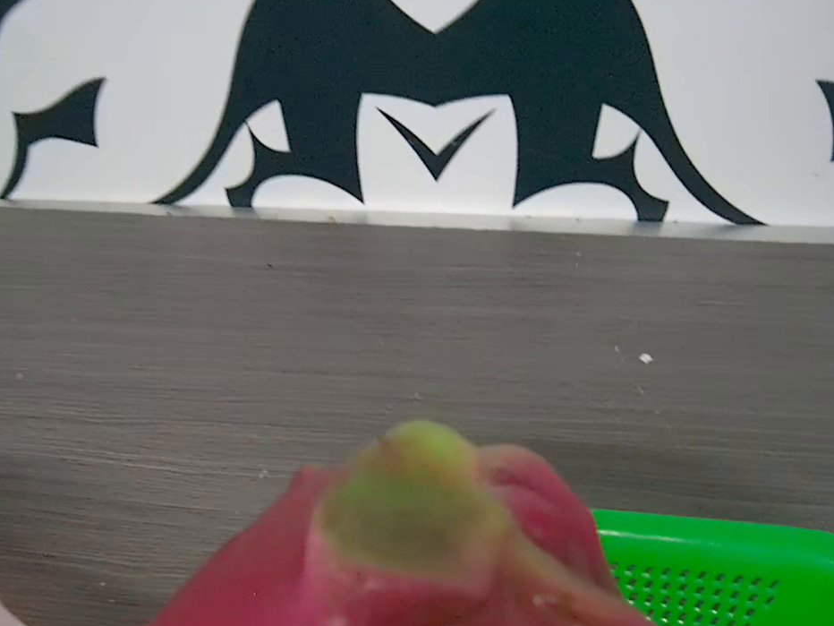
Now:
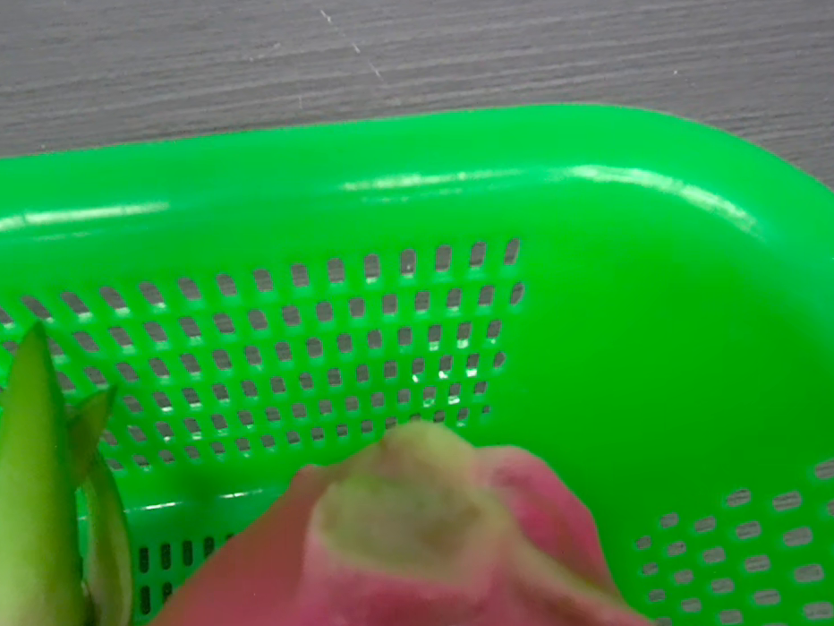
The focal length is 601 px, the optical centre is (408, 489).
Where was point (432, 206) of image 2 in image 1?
[740, 558]
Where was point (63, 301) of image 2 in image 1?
hidden
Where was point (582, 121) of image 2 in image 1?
[820, 537]
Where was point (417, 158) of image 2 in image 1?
[737, 538]
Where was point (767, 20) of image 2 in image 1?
out of view
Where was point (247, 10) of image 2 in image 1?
[594, 379]
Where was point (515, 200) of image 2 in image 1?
[781, 564]
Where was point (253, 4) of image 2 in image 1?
[598, 377]
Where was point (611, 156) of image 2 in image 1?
[833, 557]
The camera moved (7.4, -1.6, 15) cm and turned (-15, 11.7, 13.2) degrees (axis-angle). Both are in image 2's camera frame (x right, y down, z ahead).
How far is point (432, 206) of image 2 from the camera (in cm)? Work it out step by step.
In image 1: (740, 558)
Lens distortion: small, but non-square pixels can throw off triangulation
Estimated depth ~ 11.3 cm
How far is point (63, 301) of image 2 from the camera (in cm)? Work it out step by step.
In image 1: hidden, so can't triangulate
Estimated depth ~ 11.7 cm
